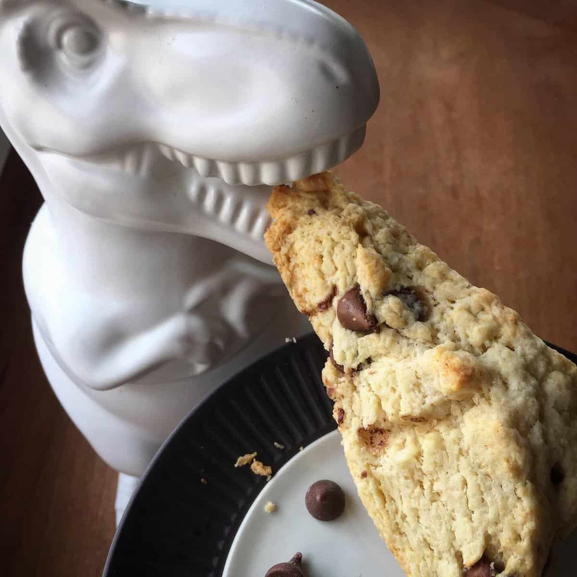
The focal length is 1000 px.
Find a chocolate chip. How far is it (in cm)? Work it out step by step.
Pixel: (355, 312)
Edge pixels: (344, 294), (366, 331)
Span in the image = √((366 - 344)² + (331 - 294)²) = 43 px
True span ≈ 1.0 cm
Depth = focal length · true span / span in the image = 1000 · 1.0 / 43 = 23.3 cm
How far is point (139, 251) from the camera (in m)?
0.27
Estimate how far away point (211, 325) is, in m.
0.29
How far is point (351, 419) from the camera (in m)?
0.24
